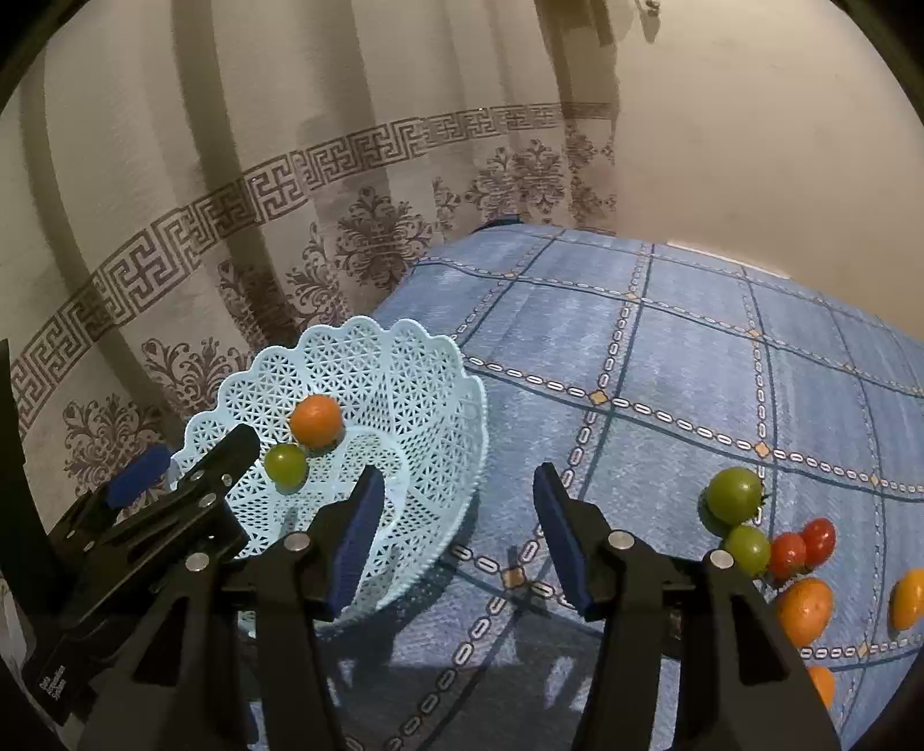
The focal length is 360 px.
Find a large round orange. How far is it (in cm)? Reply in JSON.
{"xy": [316, 423], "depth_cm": 22.2}
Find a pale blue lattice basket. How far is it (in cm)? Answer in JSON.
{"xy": [415, 413], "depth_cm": 23.5}
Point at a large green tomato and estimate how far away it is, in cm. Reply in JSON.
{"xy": [733, 494], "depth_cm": 13.8}
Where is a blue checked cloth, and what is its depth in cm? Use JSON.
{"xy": [646, 368], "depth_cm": 23.6}
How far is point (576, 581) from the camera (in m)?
0.07
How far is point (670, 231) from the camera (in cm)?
84.6
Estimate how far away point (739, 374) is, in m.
0.21
